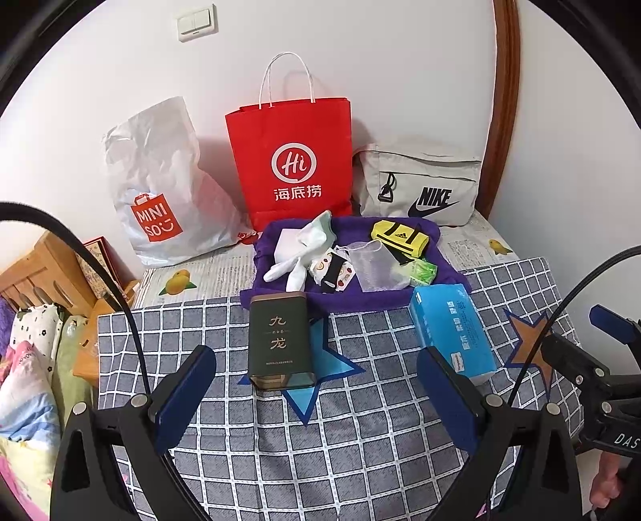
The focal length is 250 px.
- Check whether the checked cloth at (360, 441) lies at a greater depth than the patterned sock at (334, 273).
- nope
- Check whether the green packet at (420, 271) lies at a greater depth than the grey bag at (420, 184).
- nope
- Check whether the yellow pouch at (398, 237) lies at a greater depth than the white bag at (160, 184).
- yep
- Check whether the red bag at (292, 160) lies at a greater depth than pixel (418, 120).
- nope
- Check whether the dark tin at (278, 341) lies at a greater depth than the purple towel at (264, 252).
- nope
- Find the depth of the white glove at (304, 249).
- 41.4cm
